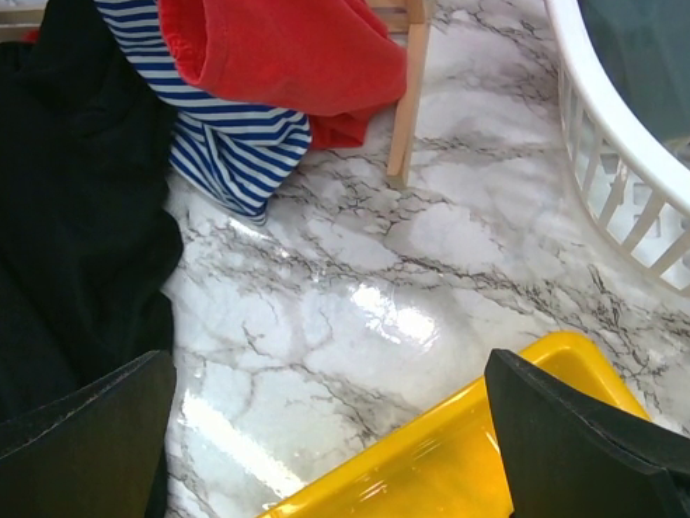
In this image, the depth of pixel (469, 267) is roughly 0.379 meters.
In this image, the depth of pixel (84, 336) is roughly 0.404 meters.
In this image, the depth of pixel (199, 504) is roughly 0.375 meters.
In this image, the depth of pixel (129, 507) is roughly 0.116 meters.
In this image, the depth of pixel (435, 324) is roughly 0.373 meters.
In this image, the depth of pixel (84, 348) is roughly 0.403 meters.
